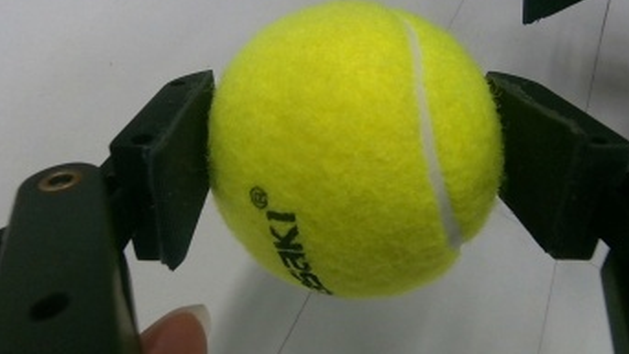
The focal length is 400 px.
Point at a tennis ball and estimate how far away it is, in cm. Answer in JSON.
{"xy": [356, 156], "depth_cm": 7.3}
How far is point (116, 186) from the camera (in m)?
0.077
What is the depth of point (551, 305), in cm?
17.0
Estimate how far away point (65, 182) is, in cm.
7.3
